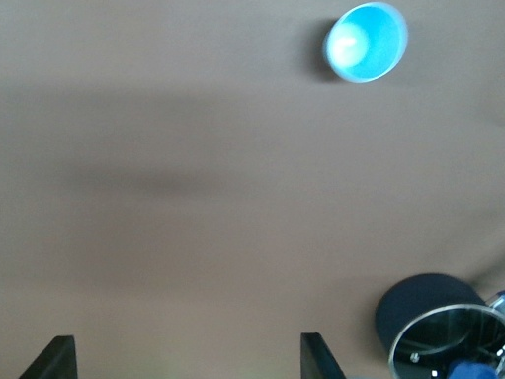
From the hand's current position, the light-blue cup near (365, 44) is to the right.
Aligning the fingers with the light-blue cup near (365, 44), as seen in the wrist camera, takes a vertical move of 8.4 in up.
The axial distance from the jaws to the light-blue cup near (365, 44) is 12.8 in.
